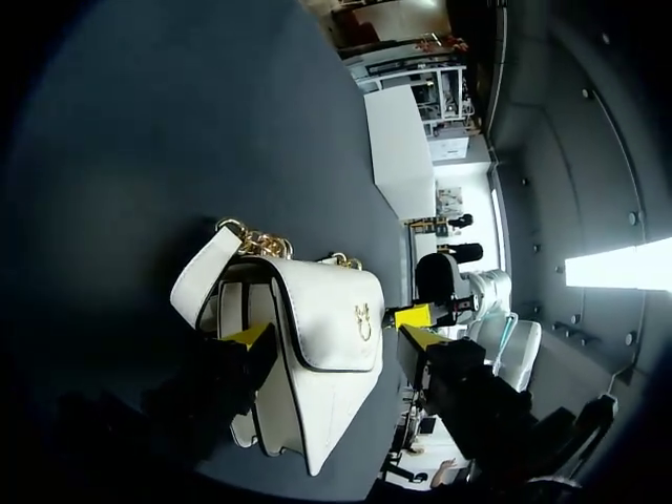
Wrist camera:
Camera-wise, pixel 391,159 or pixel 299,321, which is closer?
Pixel 299,321.
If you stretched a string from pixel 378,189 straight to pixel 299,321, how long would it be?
515 millimetres.
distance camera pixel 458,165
4115 millimetres.
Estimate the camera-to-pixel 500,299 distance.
359 millimetres.
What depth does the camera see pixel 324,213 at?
276 millimetres.
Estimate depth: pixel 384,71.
2219 millimetres.
